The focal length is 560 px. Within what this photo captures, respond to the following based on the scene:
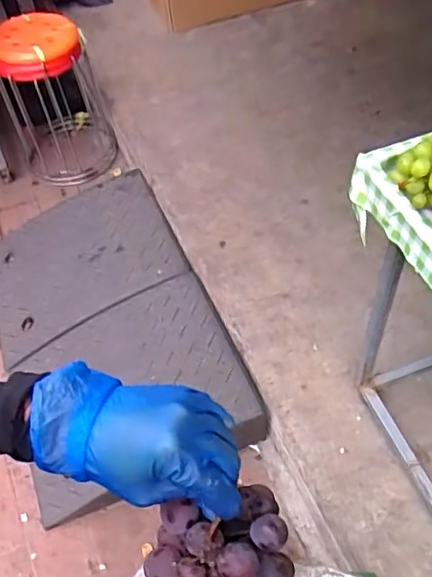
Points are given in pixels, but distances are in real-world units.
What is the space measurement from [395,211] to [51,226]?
4.196 ft

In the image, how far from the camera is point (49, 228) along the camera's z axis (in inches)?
70.26

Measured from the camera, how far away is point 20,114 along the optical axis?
2140mm

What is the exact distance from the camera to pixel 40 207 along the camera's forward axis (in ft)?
6.59

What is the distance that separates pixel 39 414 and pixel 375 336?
86.7 centimetres

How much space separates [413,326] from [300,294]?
309mm

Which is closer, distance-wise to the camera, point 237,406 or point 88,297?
point 237,406

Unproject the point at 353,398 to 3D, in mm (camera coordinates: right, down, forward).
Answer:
(327, 263, 1292)

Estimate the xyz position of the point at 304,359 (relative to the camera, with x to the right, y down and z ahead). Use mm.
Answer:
(222, 180, 1378)

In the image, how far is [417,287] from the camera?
1.44 m

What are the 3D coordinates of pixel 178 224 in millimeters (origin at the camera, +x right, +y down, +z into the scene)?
(-108, -181, 1690)

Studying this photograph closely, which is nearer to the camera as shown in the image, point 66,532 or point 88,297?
point 66,532

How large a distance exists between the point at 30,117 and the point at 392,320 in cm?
147.6

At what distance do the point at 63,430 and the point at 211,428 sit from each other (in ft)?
0.29

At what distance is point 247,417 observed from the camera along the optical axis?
128.1 cm

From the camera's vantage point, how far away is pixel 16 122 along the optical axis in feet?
7.02

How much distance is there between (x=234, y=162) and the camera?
182.0cm

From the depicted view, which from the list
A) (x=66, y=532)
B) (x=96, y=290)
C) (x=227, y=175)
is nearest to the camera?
(x=66, y=532)

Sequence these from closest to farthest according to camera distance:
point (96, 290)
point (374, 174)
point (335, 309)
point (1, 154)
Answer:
point (374, 174) < point (335, 309) < point (96, 290) < point (1, 154)

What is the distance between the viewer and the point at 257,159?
1.83 meters

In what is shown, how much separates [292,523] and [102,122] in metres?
1.55

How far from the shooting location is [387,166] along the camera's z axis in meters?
0.81

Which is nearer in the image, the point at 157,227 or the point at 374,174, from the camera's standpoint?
the point at 374,174
